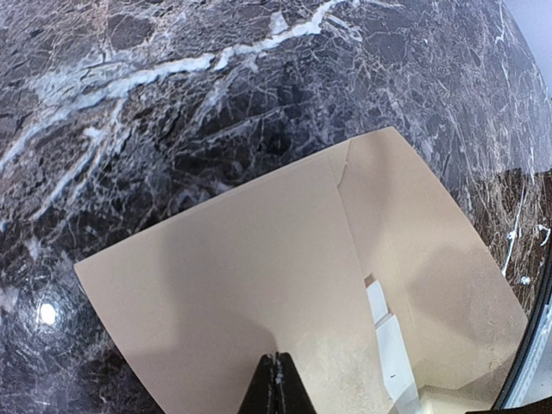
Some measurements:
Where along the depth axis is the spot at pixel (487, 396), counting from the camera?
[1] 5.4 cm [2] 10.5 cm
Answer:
[2]
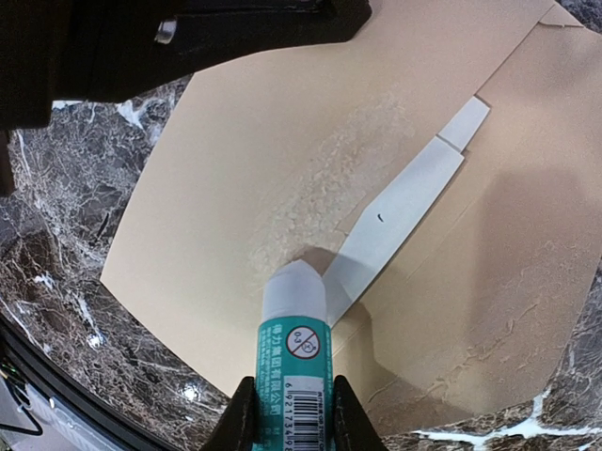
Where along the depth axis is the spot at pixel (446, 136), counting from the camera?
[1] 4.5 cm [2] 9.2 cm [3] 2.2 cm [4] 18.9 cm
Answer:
[2]
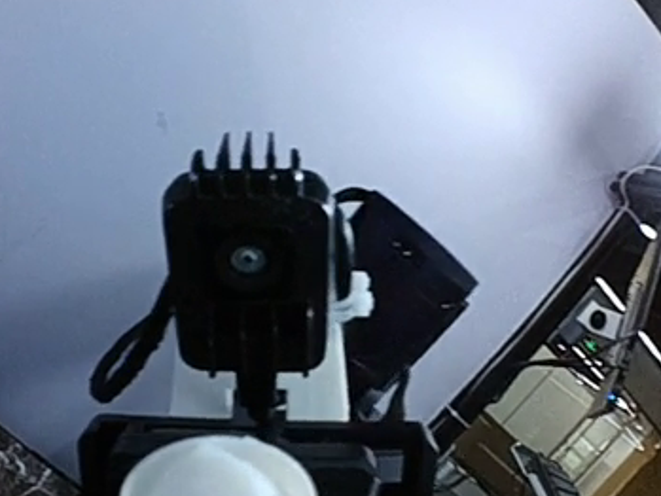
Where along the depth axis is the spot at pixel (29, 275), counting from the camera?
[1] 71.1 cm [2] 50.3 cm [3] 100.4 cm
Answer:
[1]
